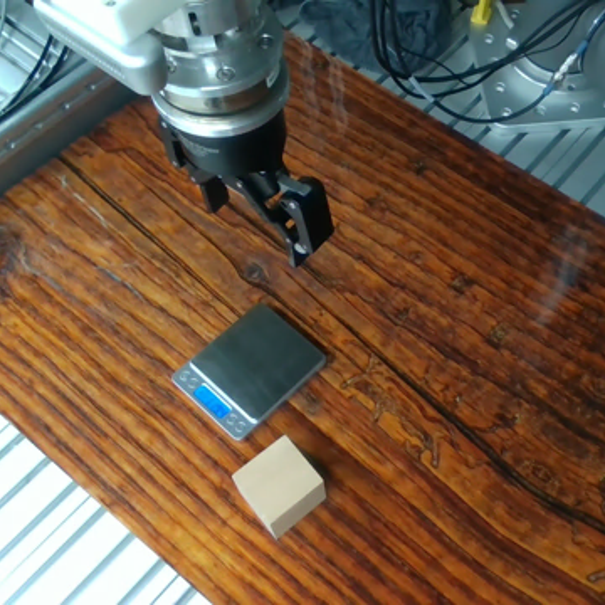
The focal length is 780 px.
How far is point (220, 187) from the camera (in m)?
0.645
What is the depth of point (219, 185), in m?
0.642
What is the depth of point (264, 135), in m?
0.515
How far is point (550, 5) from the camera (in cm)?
91.7
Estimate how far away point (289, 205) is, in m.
0.545
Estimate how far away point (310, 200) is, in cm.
54.6
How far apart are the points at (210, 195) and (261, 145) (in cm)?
13.8
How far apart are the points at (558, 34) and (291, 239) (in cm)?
51.9
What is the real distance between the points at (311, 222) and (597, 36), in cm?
50.9
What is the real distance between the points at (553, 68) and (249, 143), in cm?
59.0
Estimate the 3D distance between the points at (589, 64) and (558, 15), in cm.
6.8
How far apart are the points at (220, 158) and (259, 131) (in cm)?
3.2
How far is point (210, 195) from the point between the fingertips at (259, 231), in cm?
4.9
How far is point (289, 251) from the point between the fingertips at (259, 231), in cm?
5.4
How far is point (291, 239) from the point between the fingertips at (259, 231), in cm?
7.2
